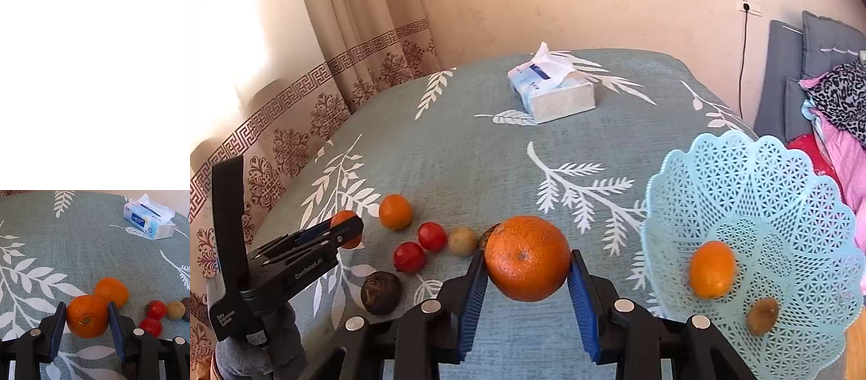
Which one is less deep in the scene, the orange at column 87, row 316 or the tablecloth at column 33, row 232?
=> The orange
Which one is less deep in the scene, the surface at column 80, row 364 or the surface at column 86, row 287?
=> The surface at column 80, row 364
Which one is less deep in the scene, the surface at column 159, row 287 or the surface at column 56, row 206?
=> The surface at column 159, row 287
Which one is less deep in the scene, the surface at column 69, row 198 or the surface at column 115, row 231?
=> The surface at column 115, row 231
What distance separates the surface at column 2, row 253 from the camera, in inches?
=> 8 inches
